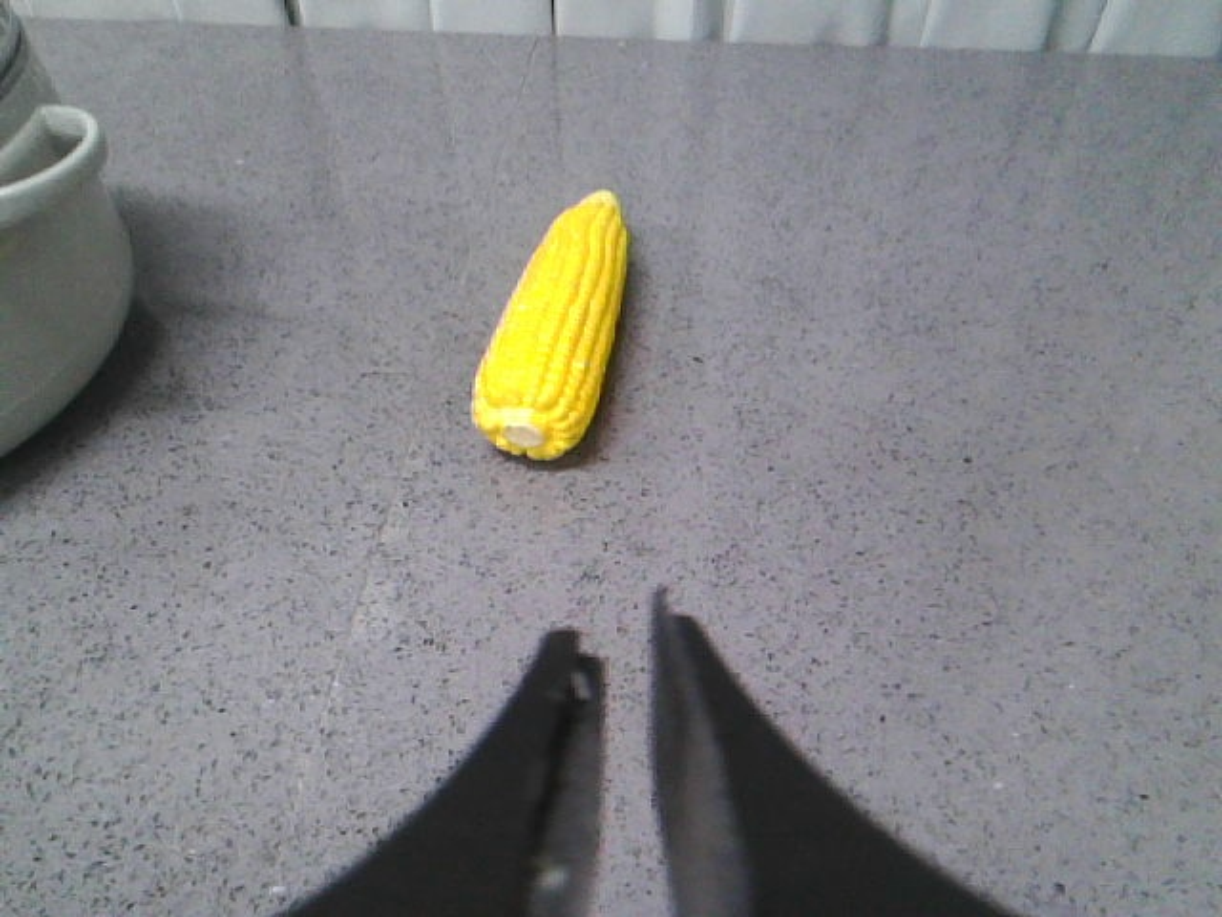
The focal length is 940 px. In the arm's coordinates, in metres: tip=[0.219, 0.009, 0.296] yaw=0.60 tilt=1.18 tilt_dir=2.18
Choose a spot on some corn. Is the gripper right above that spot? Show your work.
Corn: pixel (537, 390)
Where the gripper would land: below the image
Offset right in the image ≈ -0.035 m
Offset up in the image ≈ 0.218 m
Image right, in the arm's axes = (cos(yaw), sin(yaw)) = (cos(0.60), sin(0.60)) = (0.825, 0.565)
Image up, in the arm's axes = (-sin(yaw), cos(yaw)) = (-0.565, 0.825)
Move = offset right × image right + offset up × image up = -0.035 × (0.825, 0.565) + 0.218 × (-0.565, 0.825) = (-0.152, 0.160) m
New position = tip + move = (0.219, 0.009) + (-0.152, 0.160) = (0.067, 0.169) m
Length of the move = √((-0.152)² + 0.160²) = 0.221 m
Lined up (within 0.02 m)? 0.221 ≥ 0.02, so no
